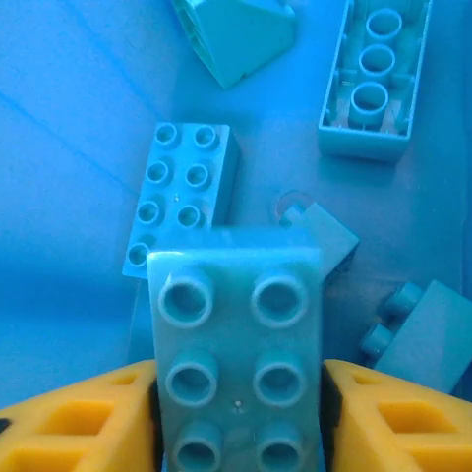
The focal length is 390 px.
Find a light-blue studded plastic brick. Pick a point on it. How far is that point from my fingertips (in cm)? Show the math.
Where the fingertips would meet: at (245, 377), depth ~ 9.3 cm
Light-blue studded plastic brick: at (238, 324), depth ~ 7.1 cm
Ahead = object depth - fingertip depth = 7.1 - 9.3 = -2.2 cm
Right of the fingertips ~ -0.1 cm
Down from the fingertips ~ -1.8 cm
Straight-line distance = sqrt(ahead**2 + right**2 + down**2) = sqrt((-2.2)**2 + (-0.1)**2 + (-1.8)**2) = 2.8 cm
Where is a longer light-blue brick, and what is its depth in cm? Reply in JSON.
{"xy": [181, 197], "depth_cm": 14.2}
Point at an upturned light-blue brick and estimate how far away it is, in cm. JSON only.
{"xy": [373, 79], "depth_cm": 14.0}
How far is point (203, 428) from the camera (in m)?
0.07
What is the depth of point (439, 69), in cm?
15.5
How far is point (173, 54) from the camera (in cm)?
16.9
